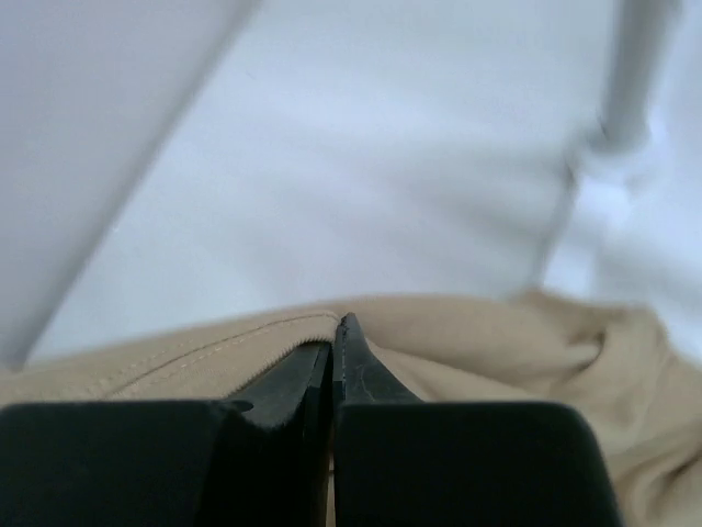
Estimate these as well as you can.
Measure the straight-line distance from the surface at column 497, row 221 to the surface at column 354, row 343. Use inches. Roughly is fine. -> About 10in, straight-line.
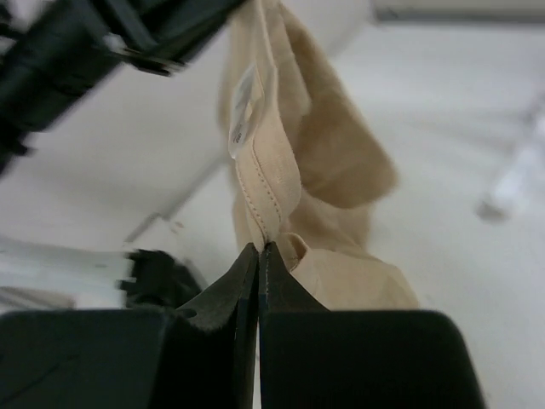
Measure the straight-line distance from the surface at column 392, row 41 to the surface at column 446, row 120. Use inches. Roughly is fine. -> About 12in, straight-line.
